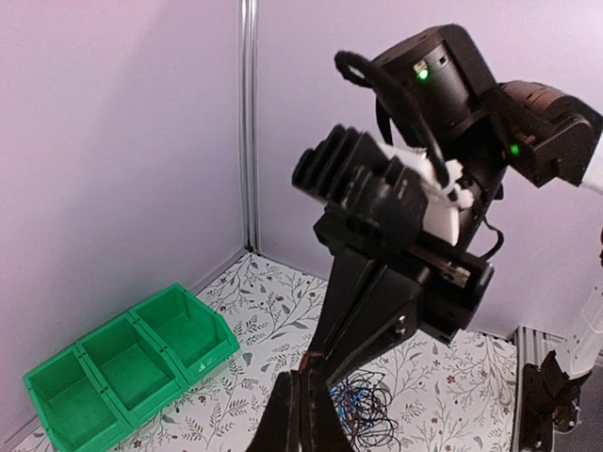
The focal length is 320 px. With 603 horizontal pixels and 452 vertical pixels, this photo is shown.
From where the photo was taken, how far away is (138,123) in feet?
1.57

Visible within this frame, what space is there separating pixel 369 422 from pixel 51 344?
0.55 m

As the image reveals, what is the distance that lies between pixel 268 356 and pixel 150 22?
62.2cm

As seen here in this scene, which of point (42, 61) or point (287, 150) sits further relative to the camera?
point (287, 150)

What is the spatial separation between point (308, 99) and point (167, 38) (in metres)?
0.31

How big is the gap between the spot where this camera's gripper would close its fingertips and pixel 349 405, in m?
0.46

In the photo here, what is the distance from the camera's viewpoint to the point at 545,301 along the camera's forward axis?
553 millimetres

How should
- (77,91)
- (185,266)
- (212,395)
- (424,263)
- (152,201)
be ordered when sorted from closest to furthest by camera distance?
(424,263)
(77,91)
(212,395)
(152,201)
(185,266)

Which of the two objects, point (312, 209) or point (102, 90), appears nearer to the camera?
point (102, 90)

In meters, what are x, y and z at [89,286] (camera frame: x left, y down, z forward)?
(0.362, 0.113, 0.467)

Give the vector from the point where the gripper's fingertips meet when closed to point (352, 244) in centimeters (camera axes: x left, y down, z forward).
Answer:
(-2.7, -4.0, 6.8)

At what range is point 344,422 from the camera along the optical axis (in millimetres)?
440

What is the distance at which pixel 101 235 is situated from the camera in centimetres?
47.2

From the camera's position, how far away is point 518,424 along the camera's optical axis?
39.7 cm

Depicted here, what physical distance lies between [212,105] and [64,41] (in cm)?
34.2

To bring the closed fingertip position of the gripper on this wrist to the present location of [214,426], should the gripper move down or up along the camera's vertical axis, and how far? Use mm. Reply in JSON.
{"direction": "down", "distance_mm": 272}

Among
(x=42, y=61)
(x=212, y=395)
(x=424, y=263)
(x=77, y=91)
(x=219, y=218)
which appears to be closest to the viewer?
(x=424, y=263)

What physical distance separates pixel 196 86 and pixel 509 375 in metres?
0.84

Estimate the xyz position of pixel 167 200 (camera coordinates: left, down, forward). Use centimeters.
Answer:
(25.6, -4.2, 59.1)

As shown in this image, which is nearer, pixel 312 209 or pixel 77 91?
pixel 77 91

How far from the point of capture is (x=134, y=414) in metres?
0.38

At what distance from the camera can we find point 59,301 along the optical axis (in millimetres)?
416

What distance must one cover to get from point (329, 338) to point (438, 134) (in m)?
0.13

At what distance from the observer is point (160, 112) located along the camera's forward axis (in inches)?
20.09

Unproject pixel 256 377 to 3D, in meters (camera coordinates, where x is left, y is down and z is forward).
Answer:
(0.074, 0.273, 0.516)

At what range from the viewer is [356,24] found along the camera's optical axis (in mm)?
524

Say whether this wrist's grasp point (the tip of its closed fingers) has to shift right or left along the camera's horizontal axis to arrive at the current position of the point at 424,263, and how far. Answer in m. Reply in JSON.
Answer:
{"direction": "right", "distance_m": 0.061}
